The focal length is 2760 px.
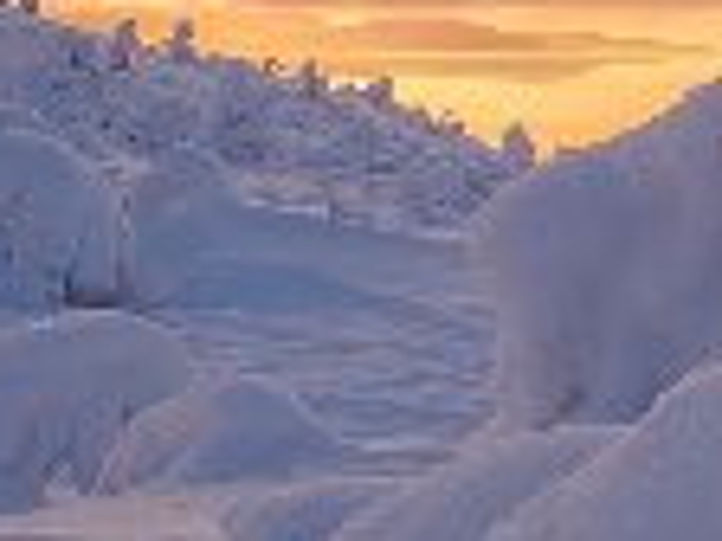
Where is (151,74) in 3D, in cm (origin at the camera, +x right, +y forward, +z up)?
(-316, 4219, 298)

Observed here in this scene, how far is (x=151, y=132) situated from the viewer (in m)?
34.1

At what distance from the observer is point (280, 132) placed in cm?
3550

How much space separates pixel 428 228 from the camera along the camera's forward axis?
26158 millimetres

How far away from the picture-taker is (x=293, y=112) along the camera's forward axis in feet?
129

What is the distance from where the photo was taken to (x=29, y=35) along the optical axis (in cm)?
4376

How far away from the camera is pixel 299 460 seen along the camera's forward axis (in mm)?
11633

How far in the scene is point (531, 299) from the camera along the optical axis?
356 inches

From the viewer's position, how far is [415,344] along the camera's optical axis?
19.6 m

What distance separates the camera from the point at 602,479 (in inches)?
183

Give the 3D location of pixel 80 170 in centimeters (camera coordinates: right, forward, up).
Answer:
(-208, 2078, 74)
